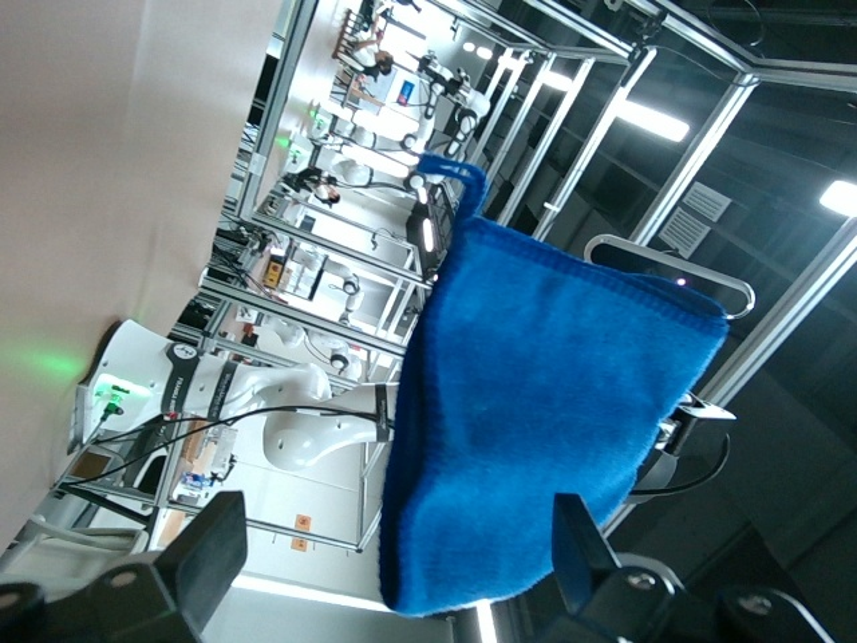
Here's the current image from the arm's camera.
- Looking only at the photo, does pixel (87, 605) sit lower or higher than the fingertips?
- lower
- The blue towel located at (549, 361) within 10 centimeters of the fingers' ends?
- yes
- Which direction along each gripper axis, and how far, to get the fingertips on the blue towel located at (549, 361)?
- 5.6 centimeters right, 4.6 centimeters up, 4.2 centimeters forward
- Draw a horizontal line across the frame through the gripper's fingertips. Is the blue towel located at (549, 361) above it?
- yes
